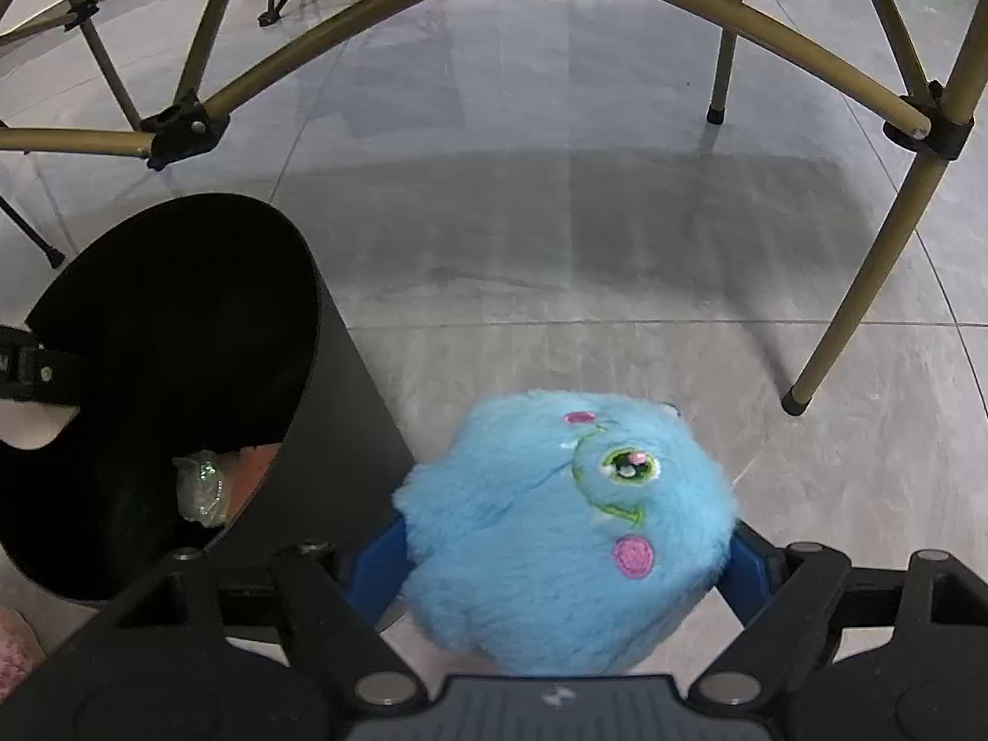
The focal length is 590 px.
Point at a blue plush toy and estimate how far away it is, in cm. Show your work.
Pixel: (568, 520)
Edges: (406, 533), (732, 533)
Apparent size = 732 - 406 = 326 px
Actual size ~ 7.0 cm
Depth = focal length * actual size / apparent size = 590 * 7.0 / 326 = 12.7 cm
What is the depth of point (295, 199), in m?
0.641
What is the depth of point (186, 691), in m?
0.048
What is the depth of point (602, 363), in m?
0.525
